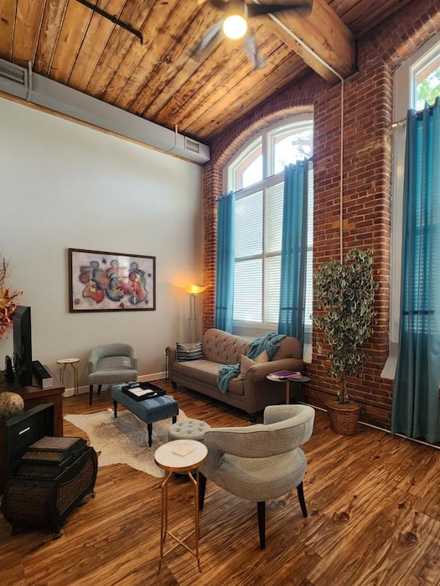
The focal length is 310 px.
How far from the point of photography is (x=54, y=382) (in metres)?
2.94

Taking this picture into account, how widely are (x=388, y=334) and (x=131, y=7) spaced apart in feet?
14.4

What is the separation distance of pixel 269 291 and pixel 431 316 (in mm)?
2416

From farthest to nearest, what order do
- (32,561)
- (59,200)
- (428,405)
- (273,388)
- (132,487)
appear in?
(59,200)
(273,388)
(428,405)
(132,487)
(32,561)

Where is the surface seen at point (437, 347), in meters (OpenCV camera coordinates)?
(2.14, 0.55, 2.95)

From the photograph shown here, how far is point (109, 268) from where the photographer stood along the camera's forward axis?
494cm

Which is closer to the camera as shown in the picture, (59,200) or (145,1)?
(145,1)

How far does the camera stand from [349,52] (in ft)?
11.7

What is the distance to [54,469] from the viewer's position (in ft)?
6.34

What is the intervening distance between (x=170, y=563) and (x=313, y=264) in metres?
3.50

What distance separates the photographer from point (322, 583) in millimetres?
1510

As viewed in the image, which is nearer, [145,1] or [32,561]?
[32,561]

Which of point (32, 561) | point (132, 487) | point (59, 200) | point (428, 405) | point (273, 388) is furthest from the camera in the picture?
point (59, 200)

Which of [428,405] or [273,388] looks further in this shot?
[273,388]

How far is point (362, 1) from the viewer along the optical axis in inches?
126

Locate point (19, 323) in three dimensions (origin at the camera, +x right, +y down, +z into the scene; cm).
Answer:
(-185, 29, 284)

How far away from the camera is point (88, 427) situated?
340cm

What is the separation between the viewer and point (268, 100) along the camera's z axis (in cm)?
484

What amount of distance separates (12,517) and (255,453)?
157 cm

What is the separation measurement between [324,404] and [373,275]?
1.73 meters

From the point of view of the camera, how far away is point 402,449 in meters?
2.88

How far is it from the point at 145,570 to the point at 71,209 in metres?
4.48

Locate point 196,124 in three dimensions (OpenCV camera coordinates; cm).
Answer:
(-40, -291, 545)
